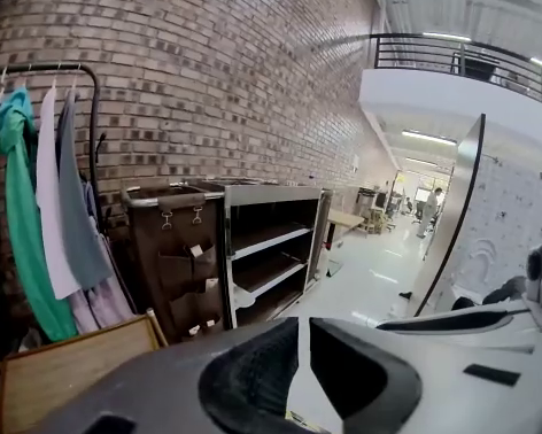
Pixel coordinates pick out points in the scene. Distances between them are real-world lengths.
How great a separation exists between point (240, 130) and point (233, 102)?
0.19 meters

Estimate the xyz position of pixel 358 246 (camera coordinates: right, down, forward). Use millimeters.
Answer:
(1707, 555, 3059)

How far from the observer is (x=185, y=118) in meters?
0.91

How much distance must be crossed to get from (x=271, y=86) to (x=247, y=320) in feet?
5.70

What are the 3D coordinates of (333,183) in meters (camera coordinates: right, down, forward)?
(0.910, -0.520, 2.450)

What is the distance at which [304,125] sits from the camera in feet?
5.39

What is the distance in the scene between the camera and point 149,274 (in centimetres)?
54.7

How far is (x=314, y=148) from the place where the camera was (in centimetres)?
185.9

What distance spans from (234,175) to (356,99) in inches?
95.83

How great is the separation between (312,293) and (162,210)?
1.66 metres

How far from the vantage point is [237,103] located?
43.21 inches

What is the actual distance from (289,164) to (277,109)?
0.51 metres

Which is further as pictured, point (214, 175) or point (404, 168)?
point (404, 168)

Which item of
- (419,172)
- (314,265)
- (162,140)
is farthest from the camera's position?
(419,172)

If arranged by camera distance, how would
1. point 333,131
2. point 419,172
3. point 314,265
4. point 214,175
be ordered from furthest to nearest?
point 419,172
point 333,131
point 314,265
point 214,175

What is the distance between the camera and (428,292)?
1.10 metres

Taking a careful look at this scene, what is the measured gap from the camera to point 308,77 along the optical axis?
4.786ft

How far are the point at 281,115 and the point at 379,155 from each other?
4.01 m

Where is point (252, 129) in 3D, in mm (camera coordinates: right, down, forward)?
(-152, -646, 1244)

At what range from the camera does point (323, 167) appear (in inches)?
83.13

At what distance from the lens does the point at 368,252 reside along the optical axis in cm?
282.5

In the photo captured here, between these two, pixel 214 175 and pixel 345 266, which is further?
pixel 345 266

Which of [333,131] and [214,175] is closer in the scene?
[214,175]
